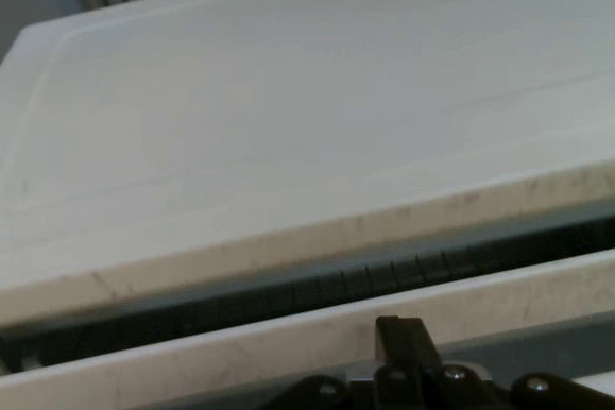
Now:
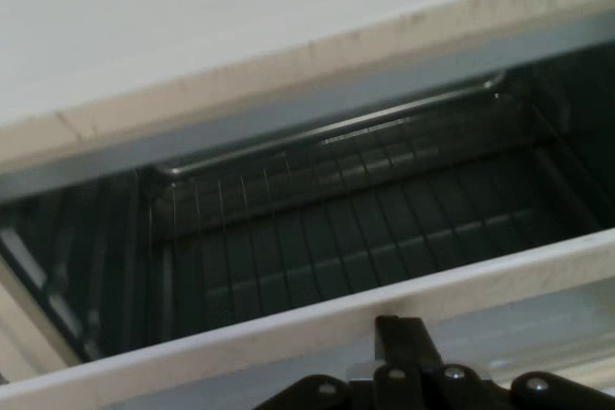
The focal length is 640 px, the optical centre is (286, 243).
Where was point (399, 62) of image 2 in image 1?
[449, 235]
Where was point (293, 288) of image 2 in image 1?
hidden
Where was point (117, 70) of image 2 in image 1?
[157, 225]
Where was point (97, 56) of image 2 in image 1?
[136, 204]
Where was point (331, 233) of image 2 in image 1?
hidden
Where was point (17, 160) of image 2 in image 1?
[48, 313]
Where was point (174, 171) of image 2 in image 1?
hidden
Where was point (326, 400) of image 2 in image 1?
on the gripper
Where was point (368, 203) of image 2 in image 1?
hidden
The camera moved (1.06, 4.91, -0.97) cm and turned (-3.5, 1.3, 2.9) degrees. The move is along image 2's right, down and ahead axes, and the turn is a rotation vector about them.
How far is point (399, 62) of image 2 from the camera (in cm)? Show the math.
In image 1: (449, 235)
Lens distortion: small
With the camera's turn undone = (449, 235) rotated by (3.5, -1.3, -2.9) degrees = (432, 188)
Parallax in y = 188 - 62 = 126 px
Pixels from centre = 188 - 243 = -55 px
Depth = (focal length * move down - pixels from centre * move ahead) / parallax = (640 * 4.91 - (-55) * (-0.97)) / 126 = (3142.4 - 53.35) / 126 = 3089.05 / 126 = 24.5 cm
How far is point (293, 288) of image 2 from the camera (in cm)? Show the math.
In image 1: hidden, so can't triangulate
Depth ≈ 54.2 cm
